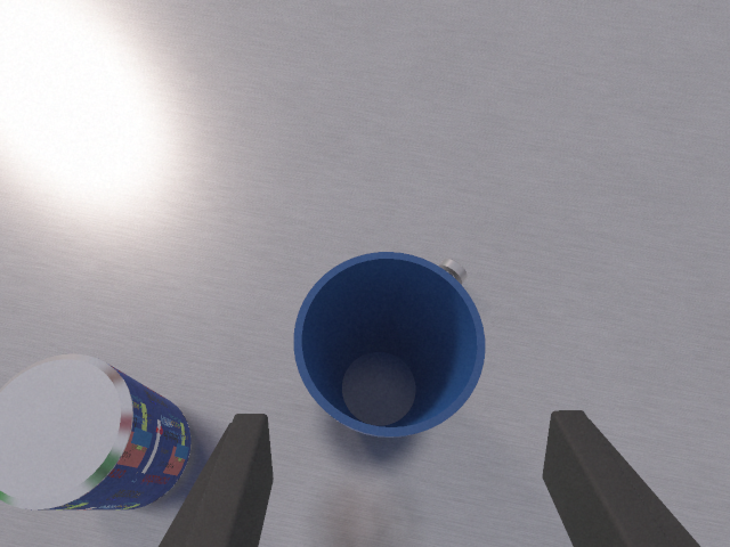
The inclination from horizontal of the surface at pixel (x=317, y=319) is 83 deg.
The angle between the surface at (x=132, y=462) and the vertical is 0 deg.
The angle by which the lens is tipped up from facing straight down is 25 deg.
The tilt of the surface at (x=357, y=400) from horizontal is 0 deg.
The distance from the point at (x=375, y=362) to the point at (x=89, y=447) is 191 mm.
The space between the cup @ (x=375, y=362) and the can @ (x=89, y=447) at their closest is 85 mm.
